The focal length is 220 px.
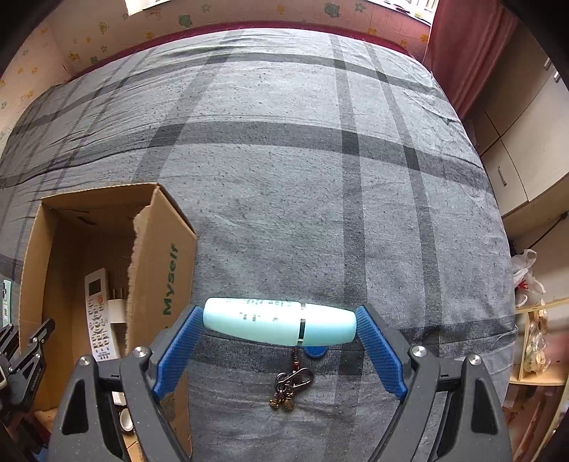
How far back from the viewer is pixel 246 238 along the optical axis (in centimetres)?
25.3

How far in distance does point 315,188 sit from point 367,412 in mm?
290

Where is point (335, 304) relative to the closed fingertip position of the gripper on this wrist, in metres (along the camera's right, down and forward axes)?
(0.060, 0.028, 0.103)

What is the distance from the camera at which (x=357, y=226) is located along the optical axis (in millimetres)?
260

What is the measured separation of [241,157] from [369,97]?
1.006 feet

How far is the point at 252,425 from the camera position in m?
0.18

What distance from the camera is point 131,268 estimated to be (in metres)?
0.12

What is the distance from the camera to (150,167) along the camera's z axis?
28.1cm

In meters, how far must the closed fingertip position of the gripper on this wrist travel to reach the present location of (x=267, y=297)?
0.11

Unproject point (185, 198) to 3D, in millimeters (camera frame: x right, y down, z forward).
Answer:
(-126, -65, 266)

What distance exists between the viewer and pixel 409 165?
298 millimetres

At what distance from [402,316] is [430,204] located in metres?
0.18

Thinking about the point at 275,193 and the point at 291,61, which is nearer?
the point at 275,193

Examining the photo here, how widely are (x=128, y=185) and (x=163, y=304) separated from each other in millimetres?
106

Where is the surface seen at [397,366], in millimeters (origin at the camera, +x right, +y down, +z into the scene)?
(44, 45, 65)

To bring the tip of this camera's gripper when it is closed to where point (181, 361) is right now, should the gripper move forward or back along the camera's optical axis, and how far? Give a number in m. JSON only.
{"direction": "back", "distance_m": 0.048}

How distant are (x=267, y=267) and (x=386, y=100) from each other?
0.43 meters

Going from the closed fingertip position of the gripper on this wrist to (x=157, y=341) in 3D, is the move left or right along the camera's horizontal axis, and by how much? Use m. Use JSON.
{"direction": "left", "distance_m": 0.055}

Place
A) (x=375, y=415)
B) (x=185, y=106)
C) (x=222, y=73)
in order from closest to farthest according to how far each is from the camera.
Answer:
(x=375, y=415) < (x=185, y=106) < (x=222, y=73)

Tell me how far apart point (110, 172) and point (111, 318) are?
0.26 metres

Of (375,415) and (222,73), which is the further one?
(222,73)

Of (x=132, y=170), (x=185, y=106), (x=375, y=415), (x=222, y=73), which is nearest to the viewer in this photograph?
(x=375, y=415)

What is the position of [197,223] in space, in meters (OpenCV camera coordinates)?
(-0.101, -0.029, 0.255)

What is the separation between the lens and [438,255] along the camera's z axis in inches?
9.82

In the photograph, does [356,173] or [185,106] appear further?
[185,106]

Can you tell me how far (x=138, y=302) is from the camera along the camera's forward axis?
0.13 m

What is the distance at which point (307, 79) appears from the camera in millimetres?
357
